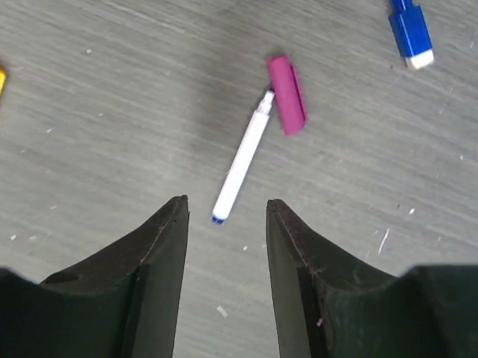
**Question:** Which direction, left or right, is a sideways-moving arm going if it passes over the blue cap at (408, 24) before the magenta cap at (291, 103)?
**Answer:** left

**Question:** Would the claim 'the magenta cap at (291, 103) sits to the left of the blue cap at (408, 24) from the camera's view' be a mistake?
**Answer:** no

